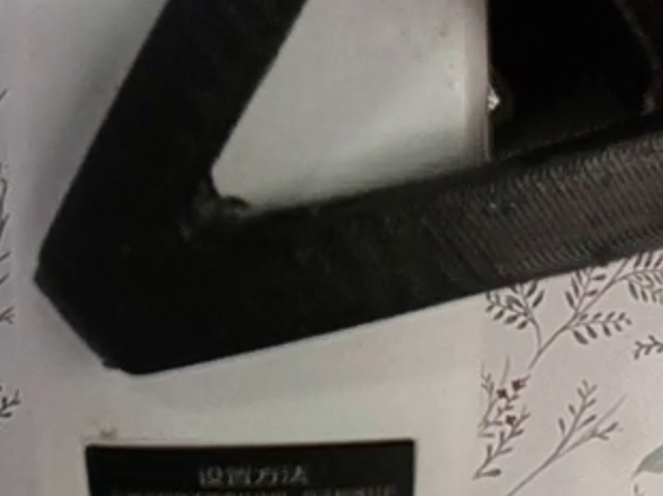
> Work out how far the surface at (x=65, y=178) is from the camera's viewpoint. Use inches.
2.9
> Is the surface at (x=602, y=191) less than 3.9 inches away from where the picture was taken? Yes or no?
yes
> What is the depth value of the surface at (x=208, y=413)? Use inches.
3.0
